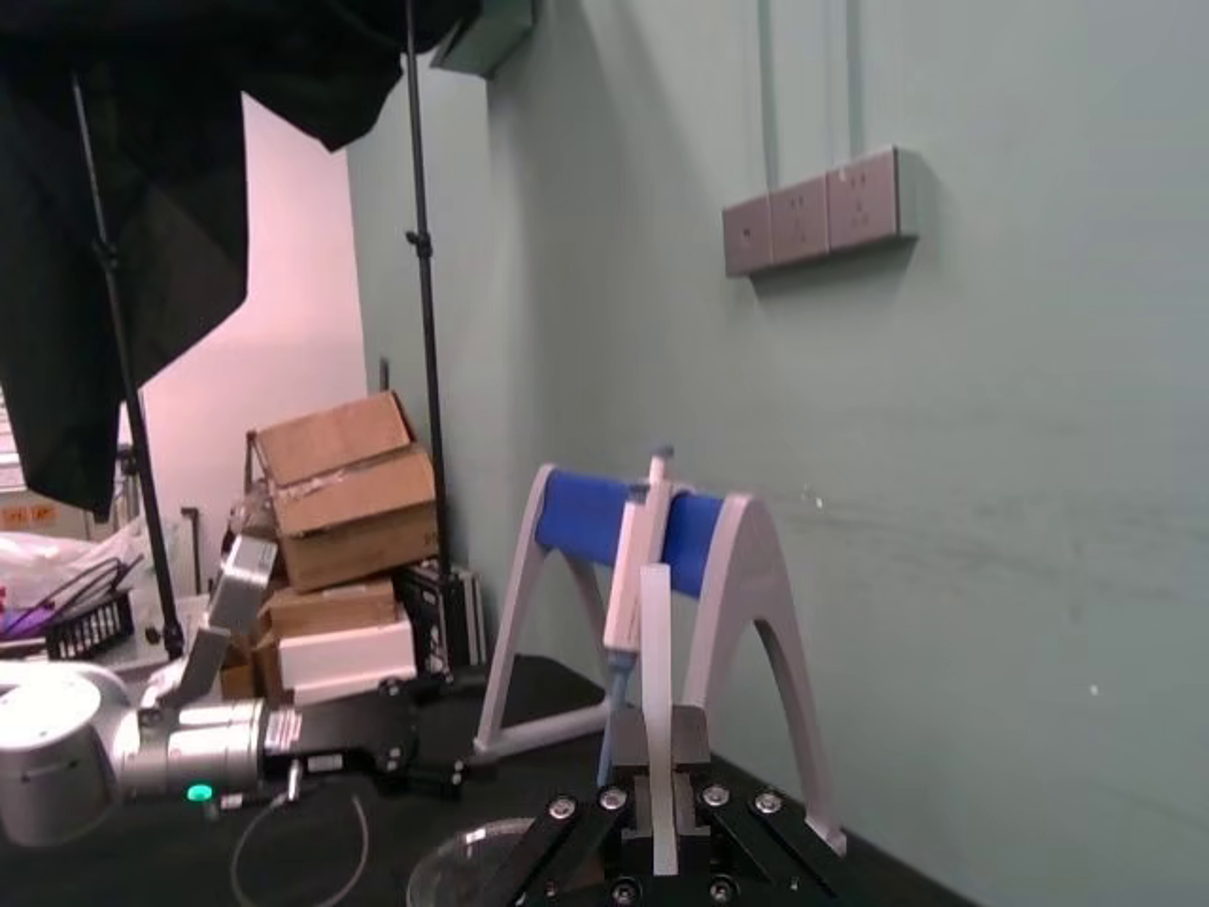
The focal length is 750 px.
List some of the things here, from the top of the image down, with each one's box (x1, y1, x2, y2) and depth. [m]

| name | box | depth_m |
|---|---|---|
| black cloth | [0, 0, 406, 514] | 1.199 |
| pink wall socket | [771, 176, 829, 265] | 0.837 |
| pink wall socket | [724, 197, 773, 276] | 0.908 |
| cardboard box | [249, 391, 438, 591] | 1.830 |
| white pipette | [597, 448, 680, 786] | 0.515 |
| clear plastic bag | [0, 518, 179, 610] | 1.257 |
| cardboard box | [259, 580, 400, 639] | 1.759 |
| black plastic basket | [43, 591, 134, 661] | 1.190 |
| white box | [280, 618, 416, 692] | 1.771 |
| cardboard box | [253, 631, 291, 707] | 1.773 |
| cardboard box | [219, 637, 257, 701] | 1.997 |
| black cloth | [0, 656, 973, 907] | 0.566 |
| white box | [293, 665, 416, 705] | 1.720 |
| clear glass dish | [406, 818, 533, 907] | 0.370 |

